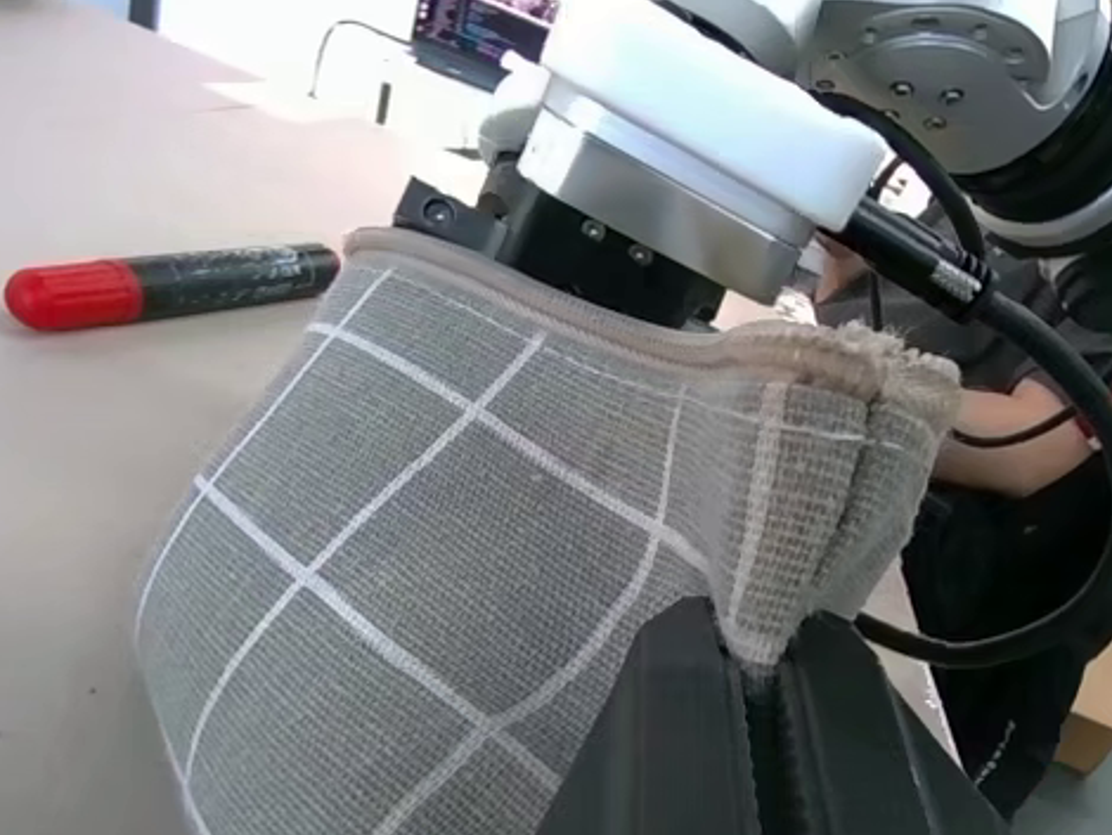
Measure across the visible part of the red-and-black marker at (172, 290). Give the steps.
Actual size ≈ 2.0 cm
Opposite edges: (169, 257), (176, 316)
Size in the image = √((176 - 169)² + (316 - 257)²) = 59 px
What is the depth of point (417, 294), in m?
0.156
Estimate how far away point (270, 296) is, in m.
0.343
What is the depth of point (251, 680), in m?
0.141
